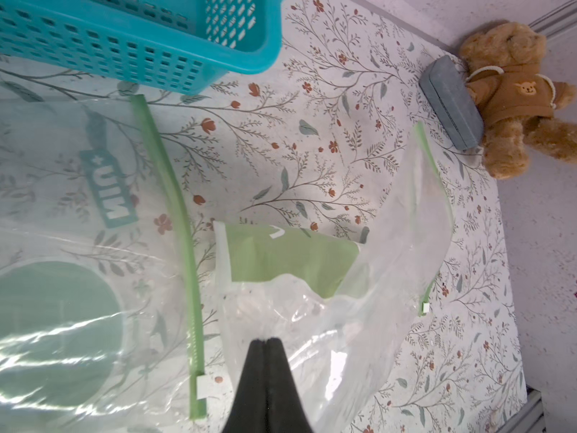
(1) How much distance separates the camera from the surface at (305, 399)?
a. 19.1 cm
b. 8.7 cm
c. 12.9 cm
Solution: a
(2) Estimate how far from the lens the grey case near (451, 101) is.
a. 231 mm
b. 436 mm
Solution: b
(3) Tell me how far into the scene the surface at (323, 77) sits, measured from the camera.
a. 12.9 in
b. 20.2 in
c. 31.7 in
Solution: a
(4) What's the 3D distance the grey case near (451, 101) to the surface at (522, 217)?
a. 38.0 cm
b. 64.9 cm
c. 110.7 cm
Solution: a
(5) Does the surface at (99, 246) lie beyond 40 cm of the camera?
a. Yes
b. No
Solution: b
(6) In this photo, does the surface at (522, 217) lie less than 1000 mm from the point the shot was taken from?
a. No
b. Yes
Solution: b
